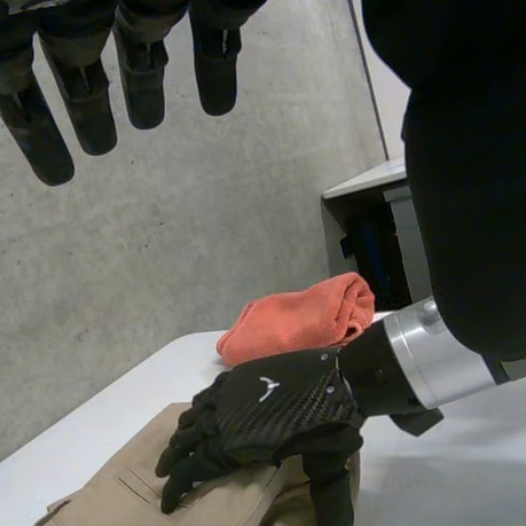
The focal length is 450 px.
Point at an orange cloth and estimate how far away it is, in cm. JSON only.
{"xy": [329, 314], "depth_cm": 60.5}
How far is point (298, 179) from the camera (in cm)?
160.2
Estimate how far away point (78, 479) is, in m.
0.527
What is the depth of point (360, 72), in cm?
238.8
